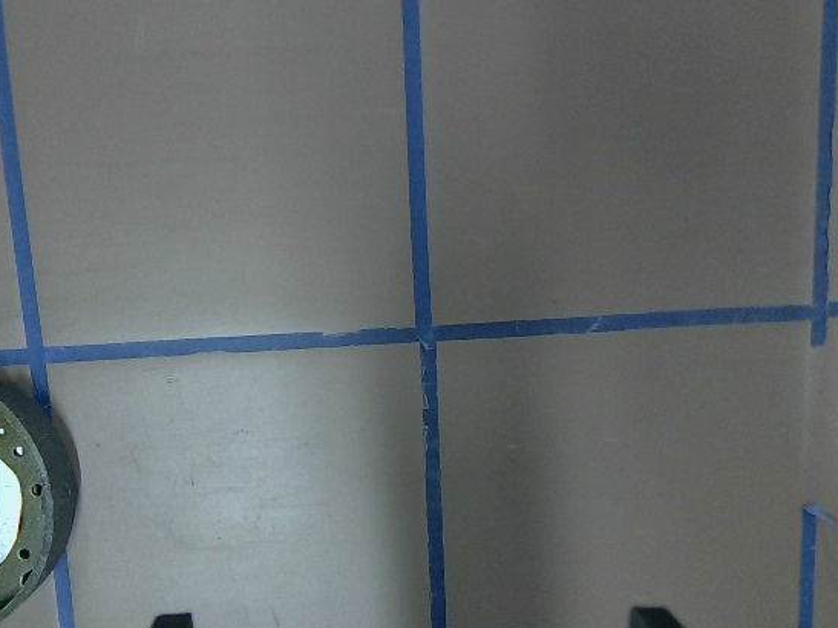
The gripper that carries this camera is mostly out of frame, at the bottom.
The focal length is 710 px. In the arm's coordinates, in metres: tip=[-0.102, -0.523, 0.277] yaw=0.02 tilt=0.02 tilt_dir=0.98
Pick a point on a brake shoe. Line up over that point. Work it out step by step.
Brake shoe: at (45, 509)
Going straight down, the gripper lands at: (370, 418)
Offset right in the image ~ -0.199 m
Offset up in the image ~ -0.048 m
Image right, in the arm's axes = (cos(yaw), sin(yaw)) = (cos(0.02), sin(0.02)) = (1.000, 0.020)
Image up, in the arm's axes = (-sin(yaw), cos(yaw)) = (-0.020, 1.000)
Move = offset right * image right + offset up * image up = -0.199 * (1.000, 0.020) + (-0.048) * (-0.020, 1.000) = (-0.198, -0.052) m
Target = tip + move = (-0.102, -0.523) + (-0.198, -0.052) = (-0.300, -0.575) m
Distance to move = sqrt((-0.198)**2 + (-0.052)**2) = 0.205 m
Already lined up (within 0.02 m)? 0.205 >= 0.02, so no
